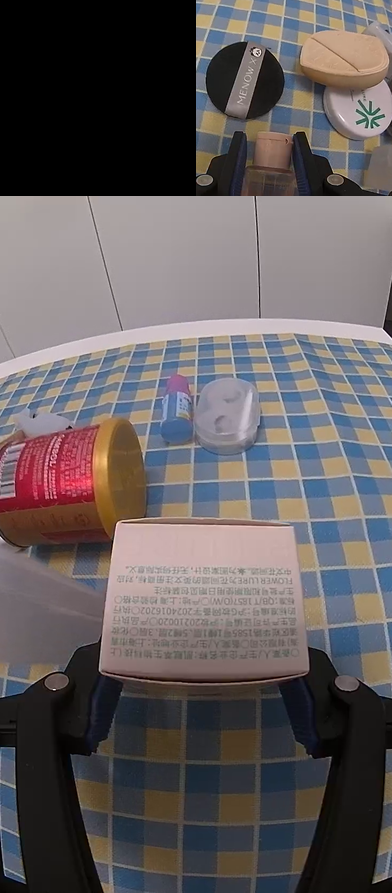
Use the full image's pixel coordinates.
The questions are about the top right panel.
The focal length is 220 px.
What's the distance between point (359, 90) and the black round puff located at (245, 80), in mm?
Approx. 80mm
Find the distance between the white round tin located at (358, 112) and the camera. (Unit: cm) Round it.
Approx. 15cm
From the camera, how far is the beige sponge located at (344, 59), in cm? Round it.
Approx. 14cm
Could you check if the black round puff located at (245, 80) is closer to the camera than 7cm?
No
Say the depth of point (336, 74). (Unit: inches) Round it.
Approx. 5in
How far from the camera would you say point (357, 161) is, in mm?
Approx. 151mm
